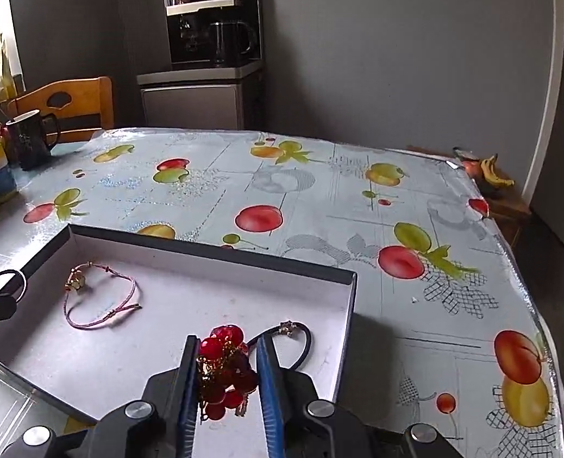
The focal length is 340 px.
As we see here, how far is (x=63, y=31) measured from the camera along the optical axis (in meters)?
0.962

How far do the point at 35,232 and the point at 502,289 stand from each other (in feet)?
1.899

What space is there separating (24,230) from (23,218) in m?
0.046

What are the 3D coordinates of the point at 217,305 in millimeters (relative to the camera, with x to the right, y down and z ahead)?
(-53, 64, 272)

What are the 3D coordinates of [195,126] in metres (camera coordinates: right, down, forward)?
(-0.303, -0.378, 1.153)

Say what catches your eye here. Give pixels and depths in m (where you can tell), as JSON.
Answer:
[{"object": "pink cord bracelet", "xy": [76, 281]}, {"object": "black hair tie", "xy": [306, 340]}, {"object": "wooden chair", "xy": [68, 100], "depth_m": 0.744}, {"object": "shallow tray", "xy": [176, 322], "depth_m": 0.253}]

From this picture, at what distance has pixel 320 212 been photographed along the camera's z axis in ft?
1.330

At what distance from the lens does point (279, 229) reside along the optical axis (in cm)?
37.3

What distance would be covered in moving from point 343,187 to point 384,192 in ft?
0.197

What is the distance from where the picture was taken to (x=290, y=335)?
24.9cm

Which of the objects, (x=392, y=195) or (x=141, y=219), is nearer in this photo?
(x=141, y=219)

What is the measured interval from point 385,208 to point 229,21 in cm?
110.5

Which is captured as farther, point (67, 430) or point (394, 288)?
point (394, 288)

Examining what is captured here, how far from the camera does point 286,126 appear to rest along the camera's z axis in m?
1.453

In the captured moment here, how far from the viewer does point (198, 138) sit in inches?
24.38

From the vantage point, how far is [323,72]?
1.286 meters

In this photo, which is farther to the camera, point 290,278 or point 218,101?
point 218,101

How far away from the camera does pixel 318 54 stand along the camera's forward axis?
1246 mm
